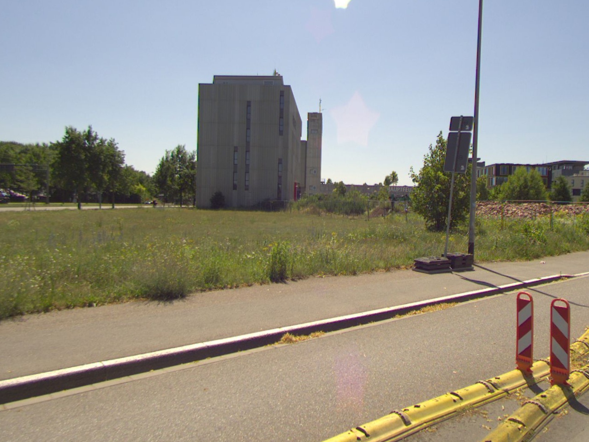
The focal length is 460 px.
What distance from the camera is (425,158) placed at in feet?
78.1

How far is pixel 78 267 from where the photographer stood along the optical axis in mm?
7869

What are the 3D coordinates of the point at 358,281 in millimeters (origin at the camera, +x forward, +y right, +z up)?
(8508, 1204, -1081)

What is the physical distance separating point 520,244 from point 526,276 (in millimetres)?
5564

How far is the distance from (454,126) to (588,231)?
52.9 ft

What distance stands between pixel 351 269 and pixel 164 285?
4.07 metres

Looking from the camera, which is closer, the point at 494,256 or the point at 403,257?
the point at 403,257

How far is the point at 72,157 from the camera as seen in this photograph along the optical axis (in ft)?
195

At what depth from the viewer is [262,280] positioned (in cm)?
807

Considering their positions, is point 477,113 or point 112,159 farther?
point 112,159

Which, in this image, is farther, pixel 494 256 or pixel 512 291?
pixel 494 256

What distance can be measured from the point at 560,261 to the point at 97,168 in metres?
57.6

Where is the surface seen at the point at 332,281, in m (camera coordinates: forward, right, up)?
(8.33, 0.71, -1.06)

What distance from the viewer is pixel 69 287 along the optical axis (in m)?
6.84

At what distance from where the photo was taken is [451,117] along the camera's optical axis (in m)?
10.6

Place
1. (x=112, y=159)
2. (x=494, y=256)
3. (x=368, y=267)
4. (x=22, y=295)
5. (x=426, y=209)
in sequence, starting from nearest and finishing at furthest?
1. (x=22, y=295)
2. (x=368, y=267)
3. (x=494, y=256)
4. (x=426, y=209)
5. (x=112, y=159)

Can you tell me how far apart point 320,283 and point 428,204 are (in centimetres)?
1729

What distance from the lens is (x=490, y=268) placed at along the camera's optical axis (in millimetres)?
10842

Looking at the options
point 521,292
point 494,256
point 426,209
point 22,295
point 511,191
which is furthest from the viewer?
point 511,191

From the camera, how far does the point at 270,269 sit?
8.60m

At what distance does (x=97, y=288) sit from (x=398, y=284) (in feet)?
16.4

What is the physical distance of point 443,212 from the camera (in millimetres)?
23802

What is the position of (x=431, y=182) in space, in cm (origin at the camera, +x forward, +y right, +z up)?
(2390, 729, 198)
